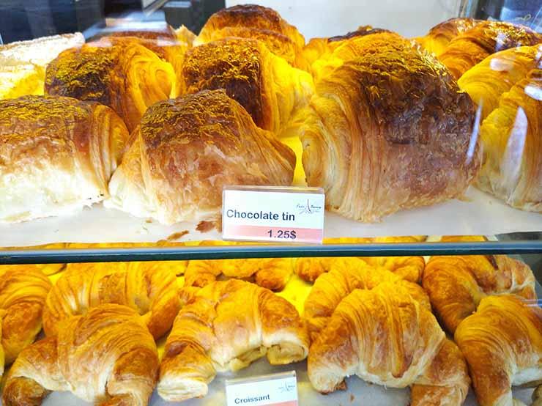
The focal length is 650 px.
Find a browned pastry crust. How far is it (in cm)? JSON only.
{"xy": [387, 131], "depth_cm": 33.0}
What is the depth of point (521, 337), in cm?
41.3
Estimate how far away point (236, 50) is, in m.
0.39
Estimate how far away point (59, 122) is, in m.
0.34
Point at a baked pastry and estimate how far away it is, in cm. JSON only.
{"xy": [195, 159], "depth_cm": 33.4}
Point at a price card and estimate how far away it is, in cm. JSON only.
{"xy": [273, 214], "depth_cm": 32.2}
